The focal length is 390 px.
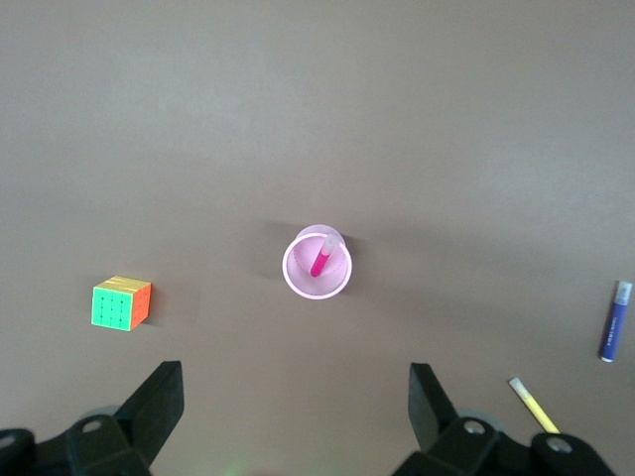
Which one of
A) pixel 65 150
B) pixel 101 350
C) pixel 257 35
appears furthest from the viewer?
pixel 101 350

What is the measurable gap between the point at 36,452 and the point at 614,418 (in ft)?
2.678

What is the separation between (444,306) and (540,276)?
0.507 ft

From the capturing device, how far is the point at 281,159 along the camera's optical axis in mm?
576

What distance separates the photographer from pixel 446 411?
0.381ft

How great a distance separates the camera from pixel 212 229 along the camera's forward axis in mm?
599

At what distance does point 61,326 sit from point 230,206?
0.357 m

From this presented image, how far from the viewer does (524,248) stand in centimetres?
59.0

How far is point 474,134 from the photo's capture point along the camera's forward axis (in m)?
0.561

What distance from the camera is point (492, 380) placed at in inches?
24.87

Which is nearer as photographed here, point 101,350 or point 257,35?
point 257,35

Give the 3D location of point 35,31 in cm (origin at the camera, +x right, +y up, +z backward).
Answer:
(-41.2, 30.5, -55.2)

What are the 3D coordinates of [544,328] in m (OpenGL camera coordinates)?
(0.360, -0.139, -0.613)

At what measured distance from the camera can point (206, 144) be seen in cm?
57.5

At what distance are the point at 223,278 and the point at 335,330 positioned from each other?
0.653ft

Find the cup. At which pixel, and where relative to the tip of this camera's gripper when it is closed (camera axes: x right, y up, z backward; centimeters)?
(289,270), offset (-3.2, 2.4, -36.1)

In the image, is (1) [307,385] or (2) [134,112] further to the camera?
(1) [307,385]

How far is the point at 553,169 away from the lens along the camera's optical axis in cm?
56.7
